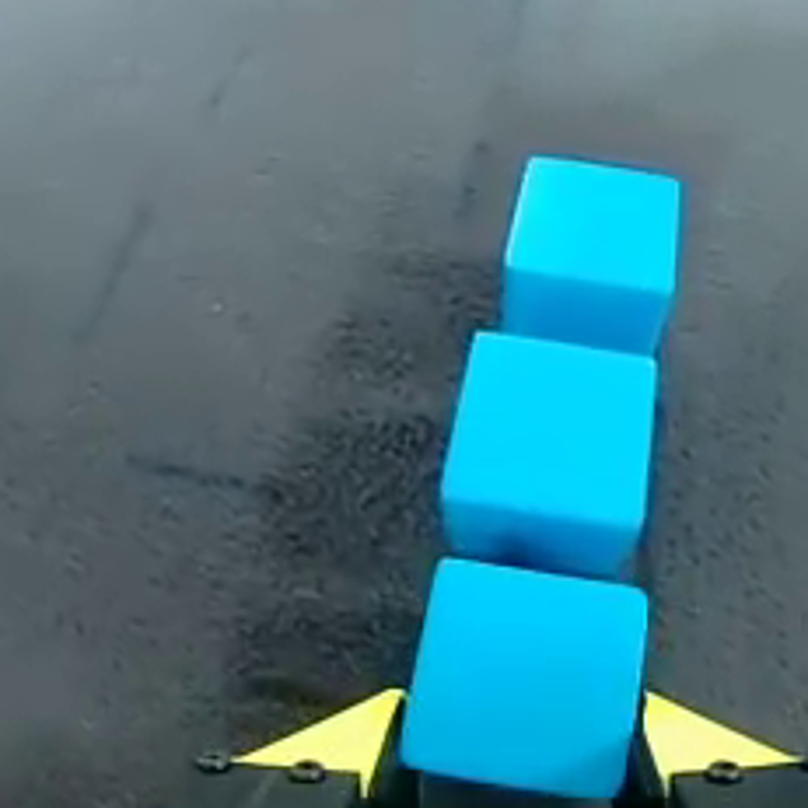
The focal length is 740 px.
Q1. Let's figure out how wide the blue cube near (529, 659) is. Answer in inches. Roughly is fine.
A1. 1in

